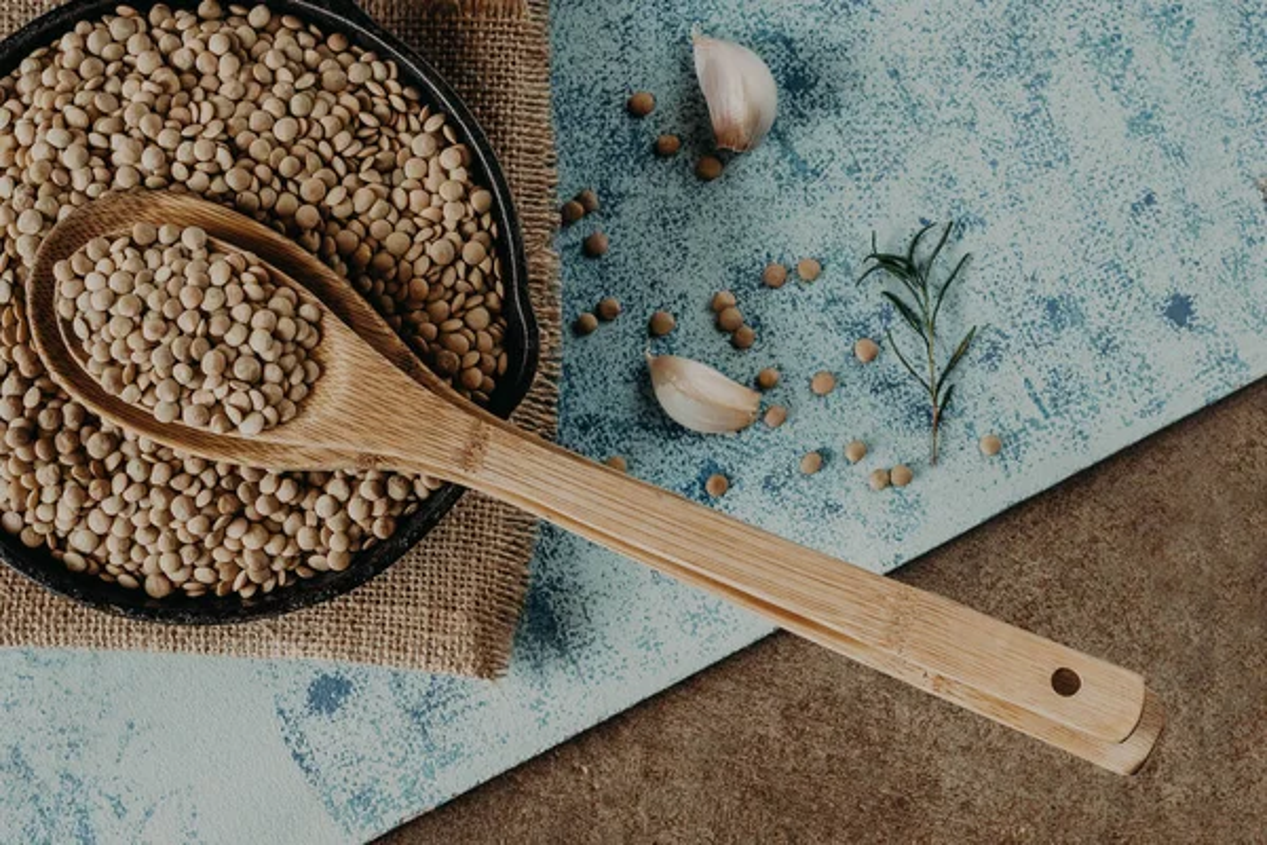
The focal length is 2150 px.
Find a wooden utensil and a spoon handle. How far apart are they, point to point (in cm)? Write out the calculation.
Wooden utensil: at (600, 499), depth ≈ 50.7 cm
Spoon handle: at (818, 592), depth ≈ 49.5 cm
Offset in the image plane ≈ 5.5 cm
Depth offset = 50.7 - 49.5 = 1.2 cm
Straight-line distance = sqrt(offset in the image plane^2 + depth offset^2) = sqrt(5.5^2 + 1.2^2) = 5.6 cm
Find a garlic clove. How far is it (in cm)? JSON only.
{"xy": [735, 91], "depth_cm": 61.3}
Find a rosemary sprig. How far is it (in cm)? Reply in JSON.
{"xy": [923, 315], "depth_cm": 62.9}
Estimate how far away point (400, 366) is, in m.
0.52
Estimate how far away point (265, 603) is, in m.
0.54
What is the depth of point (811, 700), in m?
0.65
